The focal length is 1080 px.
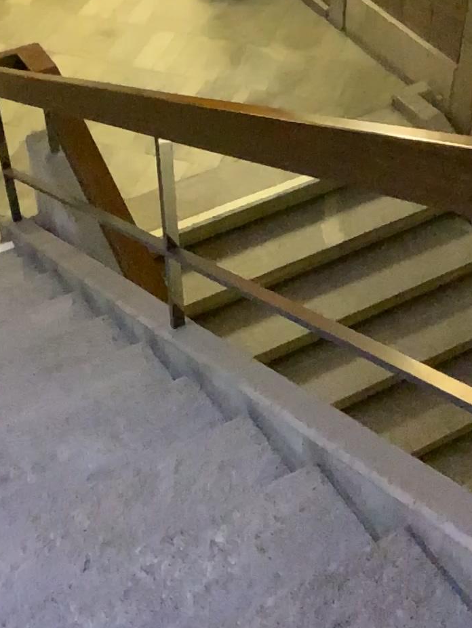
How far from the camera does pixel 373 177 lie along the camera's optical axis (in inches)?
71.0

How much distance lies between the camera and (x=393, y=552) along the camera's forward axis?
7.08 ft

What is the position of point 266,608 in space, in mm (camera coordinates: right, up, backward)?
(59, -566, -2141)

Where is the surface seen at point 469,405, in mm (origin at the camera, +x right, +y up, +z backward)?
(400, -155, -1870)

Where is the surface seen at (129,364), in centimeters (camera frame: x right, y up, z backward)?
(-33, -15, -333)

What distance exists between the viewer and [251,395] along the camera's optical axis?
2.74 metres

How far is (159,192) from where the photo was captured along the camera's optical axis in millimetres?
2872

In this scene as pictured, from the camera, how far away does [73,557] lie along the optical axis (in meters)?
2.45

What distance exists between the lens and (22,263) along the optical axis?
4634mm

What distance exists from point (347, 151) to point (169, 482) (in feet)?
3.61

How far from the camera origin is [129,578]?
233 centimetres

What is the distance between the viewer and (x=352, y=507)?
2.30 metres

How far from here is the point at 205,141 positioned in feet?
7.79
